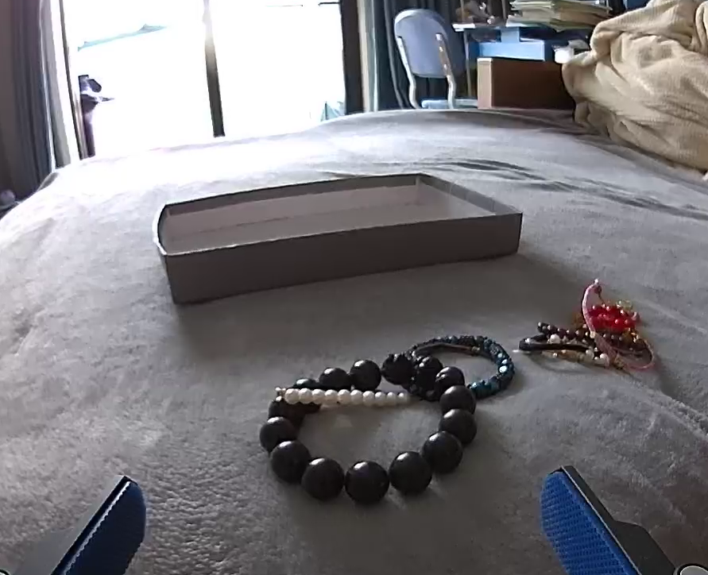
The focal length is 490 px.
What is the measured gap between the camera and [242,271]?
33.1 cm

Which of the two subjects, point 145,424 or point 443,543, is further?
point 145,424

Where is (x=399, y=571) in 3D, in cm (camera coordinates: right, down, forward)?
(1.4, 8.5, 13.0)

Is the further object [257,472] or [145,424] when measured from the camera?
[145,424]

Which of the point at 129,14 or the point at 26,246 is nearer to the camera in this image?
the point at 26,246

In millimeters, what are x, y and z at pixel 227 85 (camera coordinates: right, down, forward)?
(-750, -1241, 2727)

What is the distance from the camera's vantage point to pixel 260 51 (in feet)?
8.729

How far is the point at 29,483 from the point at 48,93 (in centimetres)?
268.1

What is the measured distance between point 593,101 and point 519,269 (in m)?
1.142

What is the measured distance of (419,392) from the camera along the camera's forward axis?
8.16 inches

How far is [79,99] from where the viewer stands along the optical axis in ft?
8.136

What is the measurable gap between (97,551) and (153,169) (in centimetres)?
92.4

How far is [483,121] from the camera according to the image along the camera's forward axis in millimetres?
1255

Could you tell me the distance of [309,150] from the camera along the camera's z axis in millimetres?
958

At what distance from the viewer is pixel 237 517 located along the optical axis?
15.0cm

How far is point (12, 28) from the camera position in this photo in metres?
1.831

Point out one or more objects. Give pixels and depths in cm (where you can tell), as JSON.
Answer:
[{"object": "bed", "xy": [25, 372], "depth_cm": 24.4}, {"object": "black bead bracelet", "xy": [366, 437]}]

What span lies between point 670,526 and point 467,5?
283.1 centimetres
